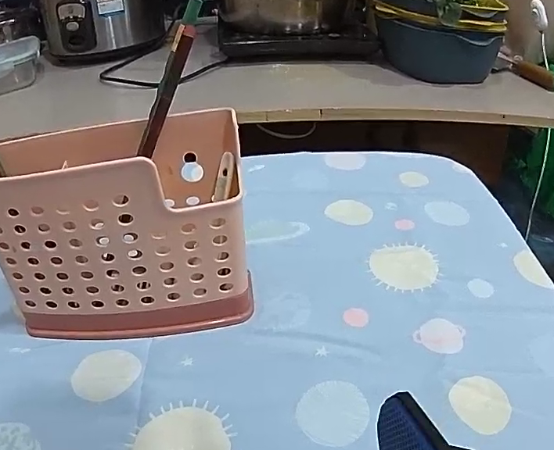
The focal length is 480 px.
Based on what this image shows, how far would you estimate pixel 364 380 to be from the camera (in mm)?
310

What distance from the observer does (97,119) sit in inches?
24.45

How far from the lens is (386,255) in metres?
0.420

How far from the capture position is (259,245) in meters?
0.432

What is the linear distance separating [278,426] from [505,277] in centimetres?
24.5

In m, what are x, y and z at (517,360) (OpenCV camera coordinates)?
(0.183, 0.094, 0.319)

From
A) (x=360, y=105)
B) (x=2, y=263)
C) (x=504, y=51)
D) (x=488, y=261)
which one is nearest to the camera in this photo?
(x=2, y=263)

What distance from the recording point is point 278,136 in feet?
2.183

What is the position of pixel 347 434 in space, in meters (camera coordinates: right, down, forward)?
(0.047, 0.127, 0.277)

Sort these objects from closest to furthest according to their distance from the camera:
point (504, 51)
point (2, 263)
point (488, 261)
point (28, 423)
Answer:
1. point (28, 423)
2. point (2, 263)
3. point (488, 261)
4. point (504, 51)

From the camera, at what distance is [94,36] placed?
80.1 centimetres

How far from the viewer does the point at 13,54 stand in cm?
74.5

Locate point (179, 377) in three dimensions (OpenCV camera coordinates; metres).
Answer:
(-0.064, 0.104, 0.313)

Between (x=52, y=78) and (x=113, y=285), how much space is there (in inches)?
25.45

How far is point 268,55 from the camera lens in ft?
2.609

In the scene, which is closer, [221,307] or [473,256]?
[221,307]

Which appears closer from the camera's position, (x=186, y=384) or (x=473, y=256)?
(x=186, y=384)

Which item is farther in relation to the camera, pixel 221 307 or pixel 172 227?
pixel 221 307

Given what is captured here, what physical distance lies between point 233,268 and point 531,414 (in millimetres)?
235

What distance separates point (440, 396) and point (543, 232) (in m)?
0.780

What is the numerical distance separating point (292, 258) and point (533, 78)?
26.90 inches

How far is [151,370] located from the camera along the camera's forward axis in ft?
1.044

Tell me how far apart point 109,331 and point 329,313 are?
16.7 cm
